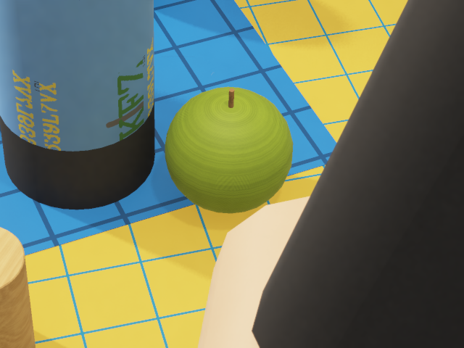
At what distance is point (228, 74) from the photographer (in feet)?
2.358

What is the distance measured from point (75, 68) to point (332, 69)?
19.1 centimetres

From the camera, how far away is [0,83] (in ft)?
1.998

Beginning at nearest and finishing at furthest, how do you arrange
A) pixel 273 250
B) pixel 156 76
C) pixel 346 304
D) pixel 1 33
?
pixel 346 304 → pixel 273 250 → pixel 1 33 → pixel 156 76

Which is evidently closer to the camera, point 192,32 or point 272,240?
point 272,240

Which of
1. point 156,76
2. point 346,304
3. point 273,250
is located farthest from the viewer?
point 156,76

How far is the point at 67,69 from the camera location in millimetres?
580

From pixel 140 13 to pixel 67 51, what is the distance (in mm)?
37

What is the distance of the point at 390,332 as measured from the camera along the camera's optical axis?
0.931 ft

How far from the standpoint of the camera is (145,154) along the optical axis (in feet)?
2.123

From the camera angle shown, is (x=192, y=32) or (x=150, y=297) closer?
(x=150, y=297)

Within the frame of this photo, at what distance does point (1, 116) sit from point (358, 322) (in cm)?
37.5

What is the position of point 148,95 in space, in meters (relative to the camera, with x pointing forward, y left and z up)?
(0.624, 0.040, 0.037)

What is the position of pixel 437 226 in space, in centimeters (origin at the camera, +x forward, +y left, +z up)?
(26.0, -4.1, -1.0)

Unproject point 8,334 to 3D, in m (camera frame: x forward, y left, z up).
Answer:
(0.550, 0.093, -0.067)

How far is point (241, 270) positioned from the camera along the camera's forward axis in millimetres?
349

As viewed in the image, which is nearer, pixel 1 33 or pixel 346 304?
pixel 346 304

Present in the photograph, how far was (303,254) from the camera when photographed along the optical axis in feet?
0.978

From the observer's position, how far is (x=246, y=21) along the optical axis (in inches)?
29.59

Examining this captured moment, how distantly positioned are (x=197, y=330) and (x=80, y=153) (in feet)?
0.329

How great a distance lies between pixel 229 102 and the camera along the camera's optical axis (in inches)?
24.13

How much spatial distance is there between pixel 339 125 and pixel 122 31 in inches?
6.31
